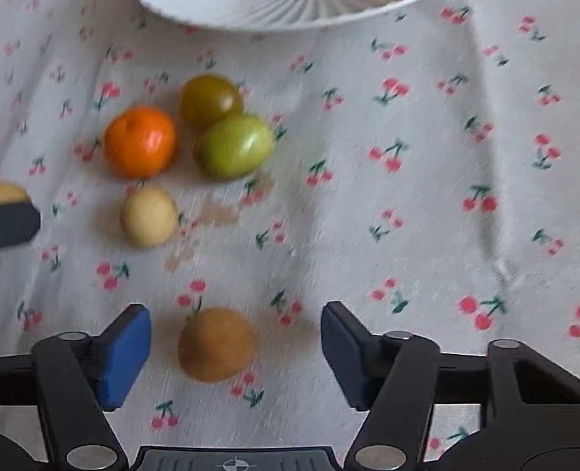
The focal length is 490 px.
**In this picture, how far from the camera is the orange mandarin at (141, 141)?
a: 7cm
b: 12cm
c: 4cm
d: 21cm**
d

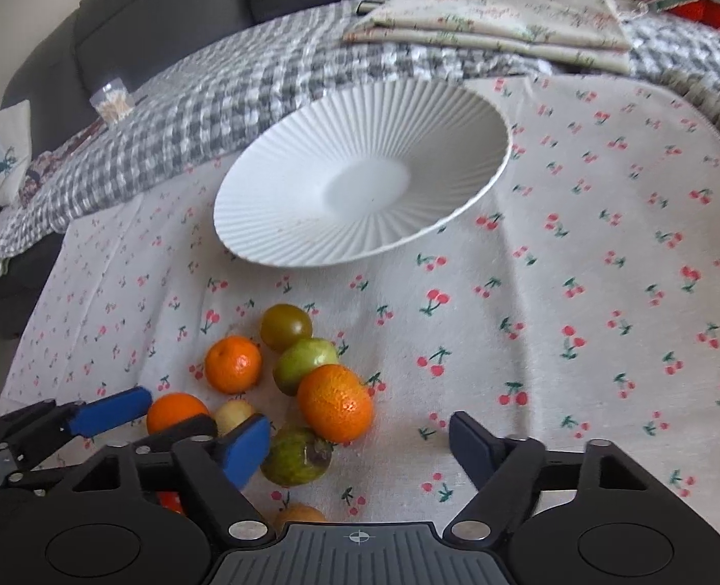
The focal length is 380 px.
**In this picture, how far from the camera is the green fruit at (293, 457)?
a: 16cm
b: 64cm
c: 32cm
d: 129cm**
a

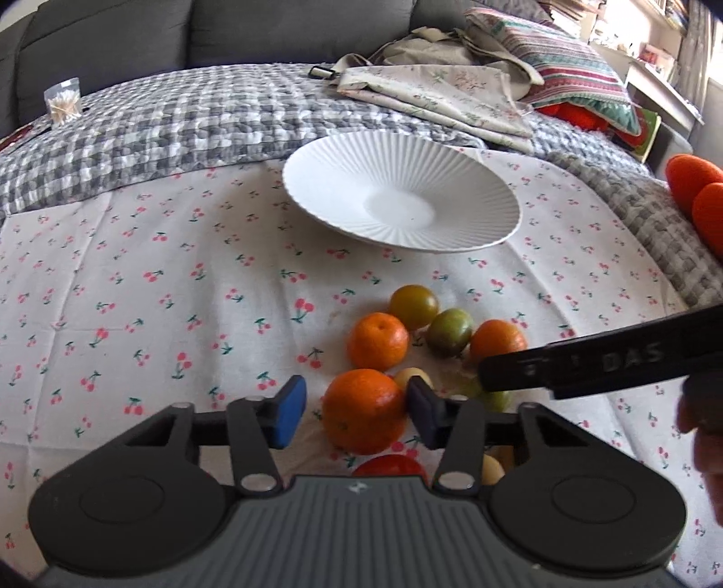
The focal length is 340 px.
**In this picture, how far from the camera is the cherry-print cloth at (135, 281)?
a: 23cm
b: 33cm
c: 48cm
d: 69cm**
a

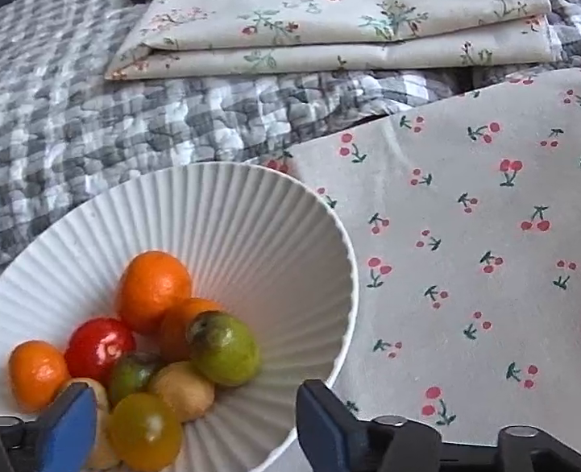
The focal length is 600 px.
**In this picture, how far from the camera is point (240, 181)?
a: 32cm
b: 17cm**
a

